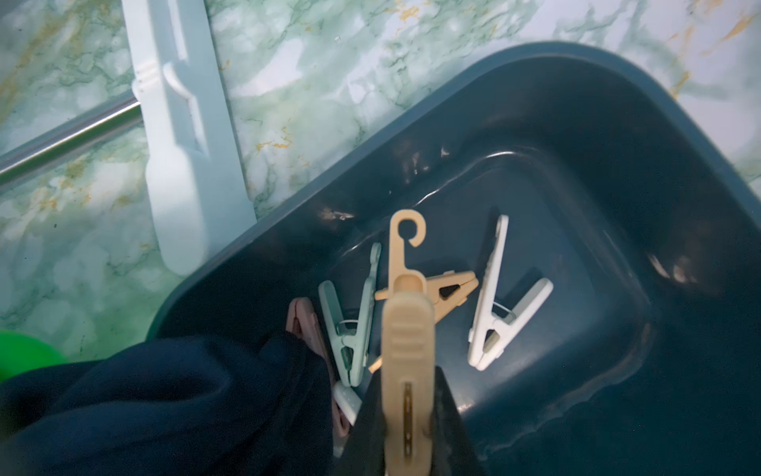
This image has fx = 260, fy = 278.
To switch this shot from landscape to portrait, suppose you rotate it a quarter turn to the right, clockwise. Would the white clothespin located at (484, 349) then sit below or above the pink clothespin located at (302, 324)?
below
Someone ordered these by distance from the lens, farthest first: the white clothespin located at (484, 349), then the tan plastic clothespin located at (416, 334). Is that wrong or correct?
correct
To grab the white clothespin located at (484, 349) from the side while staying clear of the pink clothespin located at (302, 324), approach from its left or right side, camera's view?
right
